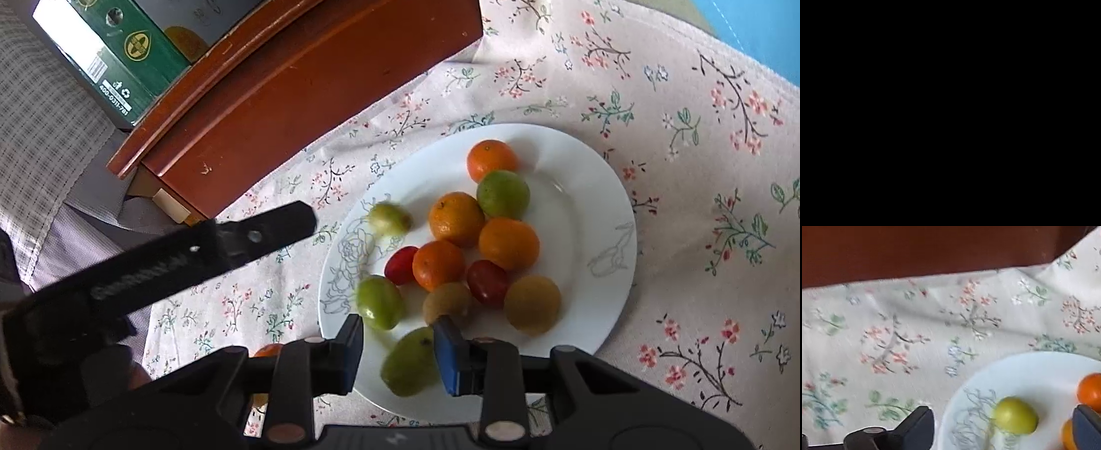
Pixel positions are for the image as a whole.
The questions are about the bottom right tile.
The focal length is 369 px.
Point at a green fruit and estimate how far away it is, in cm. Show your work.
Position in the image: (1015, 416)
Edges: (993, 409), (1037, 423)
Apparent size = √((1037 − 993)² + (423 − 409)²) = 46 px
Actual size ≈ 3.2 cm
Distance = focal length × actual size ÷ apparent size = 369 × 3.2 ÷ 46 = 25.7 cm
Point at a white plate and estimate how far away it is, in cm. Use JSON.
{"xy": [1054, 374], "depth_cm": 30.0}
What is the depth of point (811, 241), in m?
0.258
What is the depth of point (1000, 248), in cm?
36.5
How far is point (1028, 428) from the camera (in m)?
0.248
